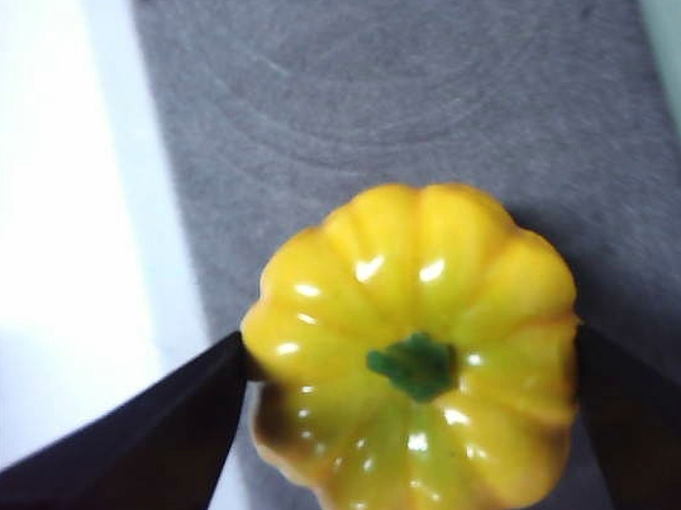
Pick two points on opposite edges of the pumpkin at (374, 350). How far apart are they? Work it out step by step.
True size ≈ 6.3 cm
Endpoints: (248, 350), (575, 350)
Apparent size = 575 − 248 = 327 px
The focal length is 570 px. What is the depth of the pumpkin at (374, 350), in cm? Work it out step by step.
Distance = focal length × true size ÷ apparent size = 570 × 6.3 ÷ 327 = 11.0 cm
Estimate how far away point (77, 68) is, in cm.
19.5
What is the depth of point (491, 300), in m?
0.107
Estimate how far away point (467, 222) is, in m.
0.112
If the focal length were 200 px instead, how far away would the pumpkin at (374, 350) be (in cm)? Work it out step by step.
Distance = focal length × true size ÷ apparent size = 200 × 6.3 ÷ 327 = 3.9 cm
